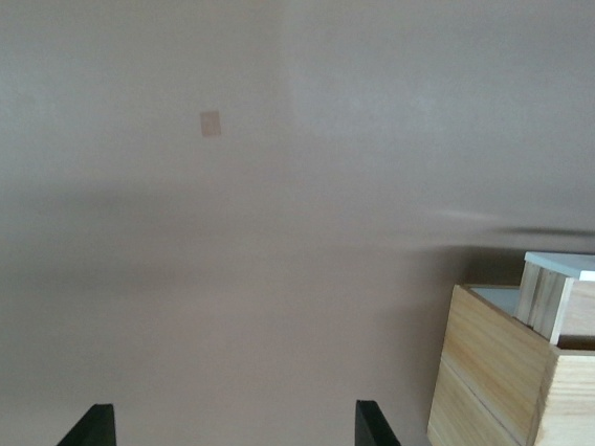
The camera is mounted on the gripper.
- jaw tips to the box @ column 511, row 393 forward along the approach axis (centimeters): 26.1
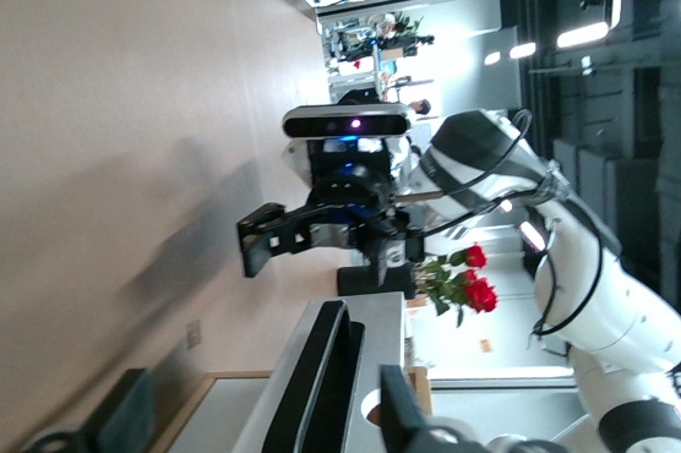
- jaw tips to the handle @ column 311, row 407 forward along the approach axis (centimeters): 4.6
